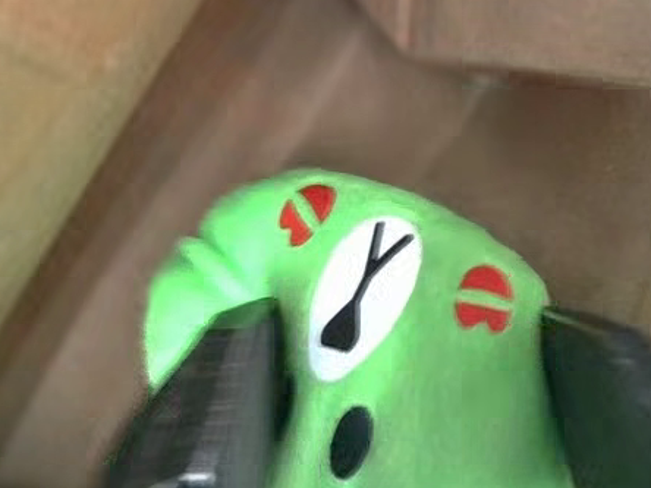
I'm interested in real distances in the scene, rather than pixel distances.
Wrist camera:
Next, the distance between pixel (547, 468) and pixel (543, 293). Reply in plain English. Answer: About 3 centimeters, straight-line.
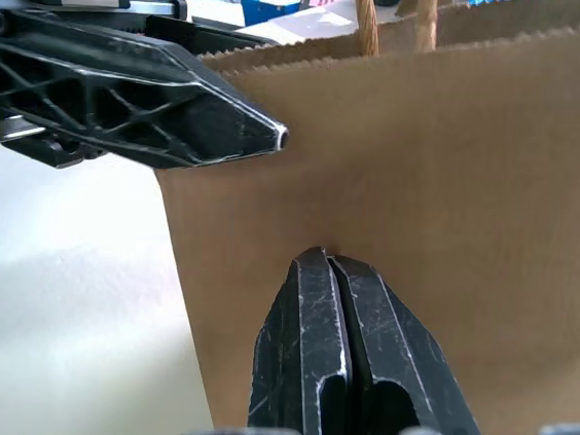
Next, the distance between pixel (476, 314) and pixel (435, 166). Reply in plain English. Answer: About 4 centimeters, straight-line.
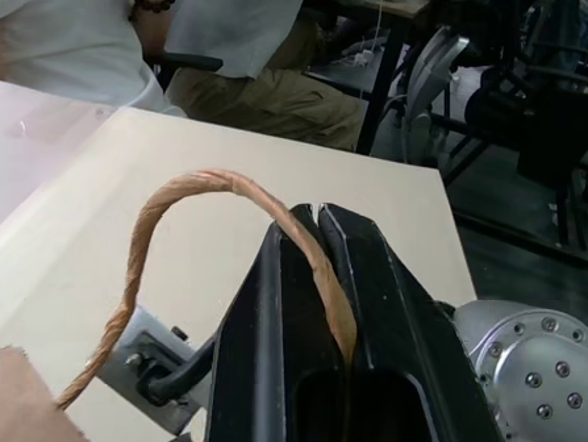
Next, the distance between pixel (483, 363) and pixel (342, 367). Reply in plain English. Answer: About 18 centimeters, straight-line.
